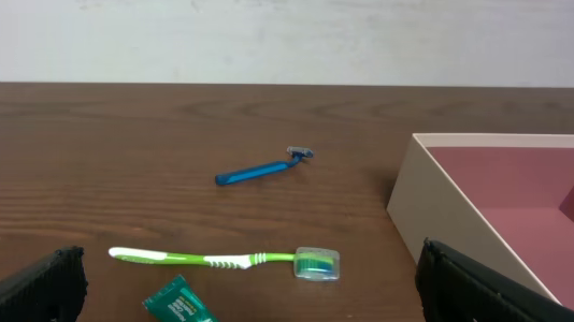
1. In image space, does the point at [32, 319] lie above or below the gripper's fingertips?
below
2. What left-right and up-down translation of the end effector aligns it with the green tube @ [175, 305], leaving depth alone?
left by 4.9 centimetres; down by 14.6 centimetres
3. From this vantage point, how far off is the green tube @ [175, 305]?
24.9 centimetres
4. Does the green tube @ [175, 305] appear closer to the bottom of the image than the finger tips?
yes
